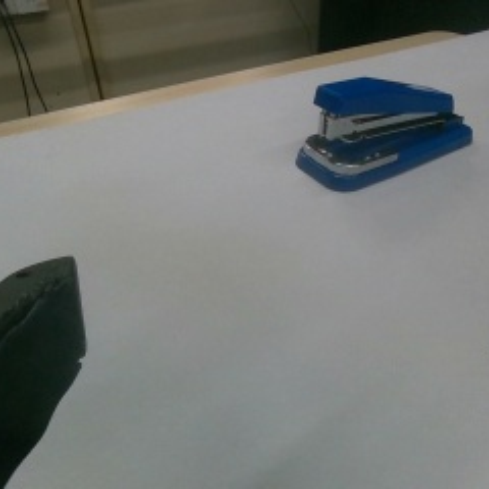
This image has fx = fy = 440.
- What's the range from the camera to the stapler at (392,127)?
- It's 30.3cm away.
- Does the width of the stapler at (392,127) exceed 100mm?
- no
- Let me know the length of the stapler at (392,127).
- That's around 11.6cm.
